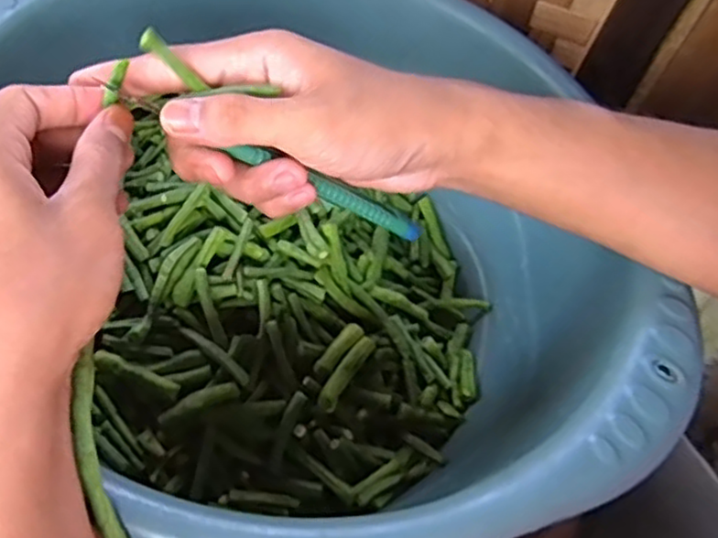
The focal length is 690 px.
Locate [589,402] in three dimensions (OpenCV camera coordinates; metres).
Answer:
(0.085, 0.049, 0.289)

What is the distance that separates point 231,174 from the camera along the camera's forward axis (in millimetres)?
271

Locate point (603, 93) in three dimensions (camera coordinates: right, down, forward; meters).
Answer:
(0.172, -0.128, 0.525)

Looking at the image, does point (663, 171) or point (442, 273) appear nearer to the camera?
point (663, 171)

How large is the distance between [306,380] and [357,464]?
0.05m

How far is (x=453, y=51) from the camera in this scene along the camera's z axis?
0.42 metres

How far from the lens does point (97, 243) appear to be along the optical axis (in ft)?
0.71

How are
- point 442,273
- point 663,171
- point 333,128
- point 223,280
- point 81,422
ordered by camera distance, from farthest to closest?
point 442,273, point 223,280, point 663,171, point 333,128, point 81,422

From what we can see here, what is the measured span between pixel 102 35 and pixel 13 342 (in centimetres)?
26.8

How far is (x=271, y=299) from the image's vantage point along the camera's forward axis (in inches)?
14.21

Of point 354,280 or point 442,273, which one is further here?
point 442,273

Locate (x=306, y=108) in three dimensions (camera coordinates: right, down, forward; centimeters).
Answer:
(-2.0, -6.1, 25.8)

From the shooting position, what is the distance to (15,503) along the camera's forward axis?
17.6 centimetres

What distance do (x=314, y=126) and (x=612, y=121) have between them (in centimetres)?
12.6

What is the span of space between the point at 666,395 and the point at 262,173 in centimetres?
17.7

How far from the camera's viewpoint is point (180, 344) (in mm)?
347

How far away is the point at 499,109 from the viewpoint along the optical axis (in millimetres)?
292

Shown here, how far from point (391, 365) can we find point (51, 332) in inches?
8.92

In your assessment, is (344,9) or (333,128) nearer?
(333,128)

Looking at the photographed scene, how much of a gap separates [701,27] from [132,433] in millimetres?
420

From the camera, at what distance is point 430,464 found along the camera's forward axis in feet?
1.18

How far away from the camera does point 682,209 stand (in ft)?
1.00

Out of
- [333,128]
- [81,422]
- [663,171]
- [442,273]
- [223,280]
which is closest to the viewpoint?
[81,422]
